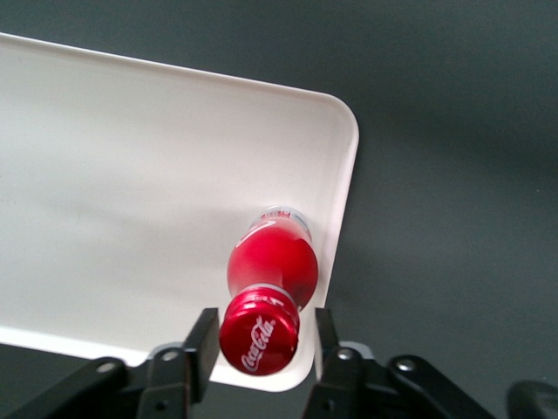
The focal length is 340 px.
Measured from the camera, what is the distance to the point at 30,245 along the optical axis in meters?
0.296

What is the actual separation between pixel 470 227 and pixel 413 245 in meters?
0.053

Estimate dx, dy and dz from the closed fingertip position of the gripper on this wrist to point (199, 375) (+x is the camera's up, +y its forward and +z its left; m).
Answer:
(-0.009, -0.030, 0.022)

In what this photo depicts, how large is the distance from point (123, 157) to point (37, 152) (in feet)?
0.243

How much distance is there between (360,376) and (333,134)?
8.80 inches

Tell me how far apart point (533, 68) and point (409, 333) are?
0.835 ft

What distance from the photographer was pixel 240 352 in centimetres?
12.2

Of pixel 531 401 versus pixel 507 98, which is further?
pixel 507 98

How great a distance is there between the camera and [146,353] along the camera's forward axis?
0.308 m

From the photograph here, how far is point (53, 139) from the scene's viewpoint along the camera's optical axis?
0.286m

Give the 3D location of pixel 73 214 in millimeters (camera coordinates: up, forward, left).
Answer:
(-4, 293, 184)

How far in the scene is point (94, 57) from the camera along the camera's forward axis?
27.8 centimetres

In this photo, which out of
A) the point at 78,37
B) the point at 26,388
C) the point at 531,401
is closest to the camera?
the point at 531,401

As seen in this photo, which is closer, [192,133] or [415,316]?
[192,133]

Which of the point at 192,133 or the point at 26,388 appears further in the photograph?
the point at 26,388

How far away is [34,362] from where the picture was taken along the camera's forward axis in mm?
309

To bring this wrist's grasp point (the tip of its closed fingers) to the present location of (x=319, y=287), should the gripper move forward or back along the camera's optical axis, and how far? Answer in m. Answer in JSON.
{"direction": "forward", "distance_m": 0.146}

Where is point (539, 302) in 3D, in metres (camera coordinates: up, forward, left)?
(-0.085, 0.307, -0.237)

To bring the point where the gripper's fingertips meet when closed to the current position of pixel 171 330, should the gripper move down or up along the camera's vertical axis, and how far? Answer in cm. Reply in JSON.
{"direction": "down", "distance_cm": 5.7}

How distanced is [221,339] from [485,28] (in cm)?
31.8

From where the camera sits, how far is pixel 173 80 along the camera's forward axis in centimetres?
28.1

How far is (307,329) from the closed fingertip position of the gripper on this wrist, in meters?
0.165

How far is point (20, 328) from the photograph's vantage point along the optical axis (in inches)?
11.99

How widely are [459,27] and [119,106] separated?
11.58 inches

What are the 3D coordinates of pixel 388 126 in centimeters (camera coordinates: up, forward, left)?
(7.2, 28.8, -9.0)

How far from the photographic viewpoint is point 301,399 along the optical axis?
0.316m

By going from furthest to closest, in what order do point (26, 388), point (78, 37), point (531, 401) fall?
point (26, 388), point (78, 37), point (531, 401)
